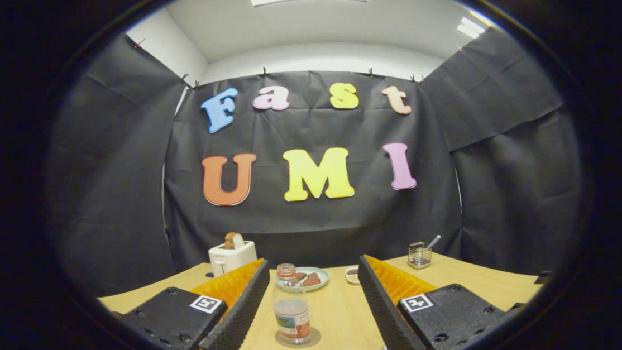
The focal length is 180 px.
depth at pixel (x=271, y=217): 81.0 centimetres.
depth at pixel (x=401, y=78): 109.7 centimetres.
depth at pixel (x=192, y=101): 99.8 centimetres.
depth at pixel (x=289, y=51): 116.3 centimetres.
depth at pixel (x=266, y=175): 87.9 centimetres.
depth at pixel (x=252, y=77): 106.1 centimetres.
